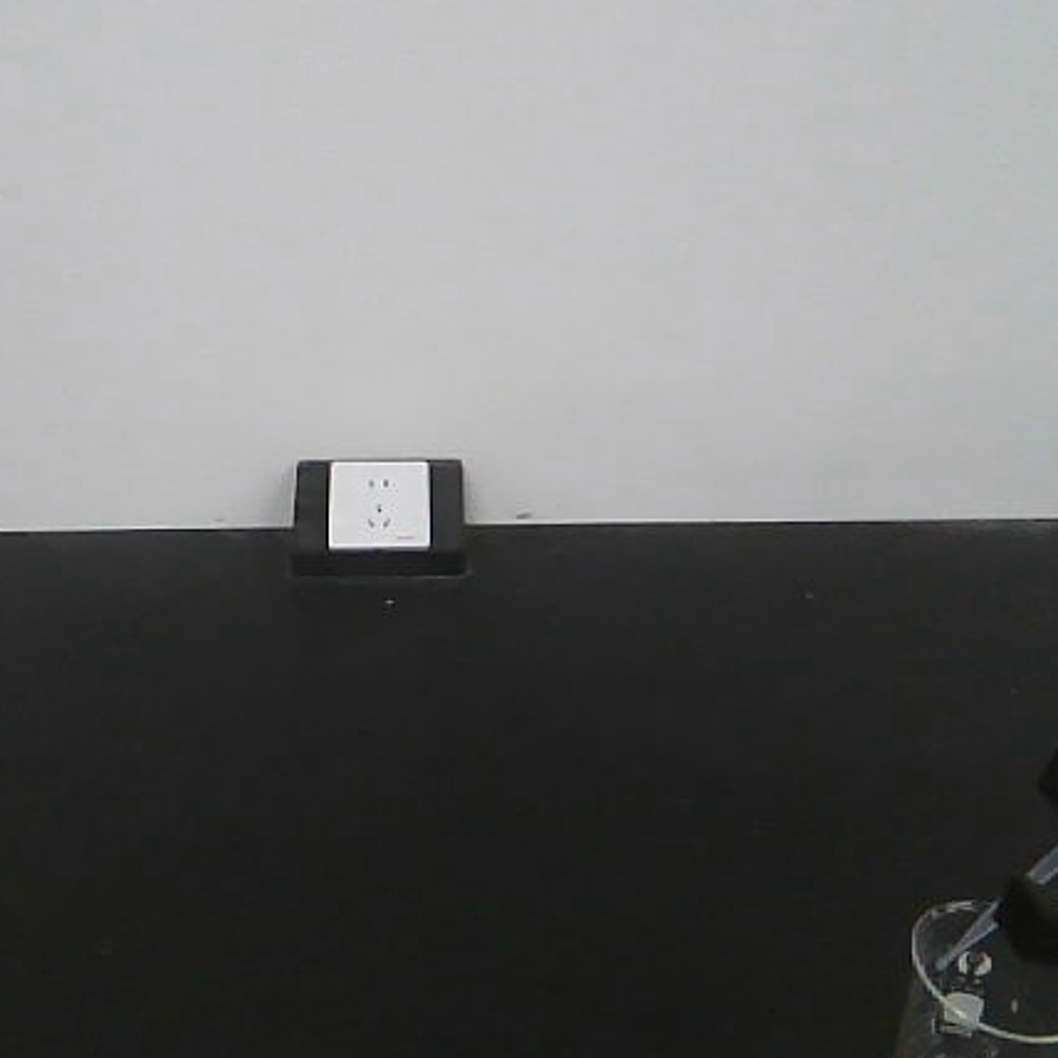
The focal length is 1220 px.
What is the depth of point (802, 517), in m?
1.114
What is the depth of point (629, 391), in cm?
106.1
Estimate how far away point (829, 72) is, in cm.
96.5
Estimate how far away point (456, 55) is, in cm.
94.4
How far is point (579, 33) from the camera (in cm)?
94.1
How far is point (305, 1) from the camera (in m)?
0.922
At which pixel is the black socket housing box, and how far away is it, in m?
(386, 517), 1.035 m
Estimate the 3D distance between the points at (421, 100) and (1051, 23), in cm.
49.5
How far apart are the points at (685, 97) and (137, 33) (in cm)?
42.9
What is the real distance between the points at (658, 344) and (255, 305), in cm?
34.5
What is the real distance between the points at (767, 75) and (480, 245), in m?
0.263
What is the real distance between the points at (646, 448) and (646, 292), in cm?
14.3
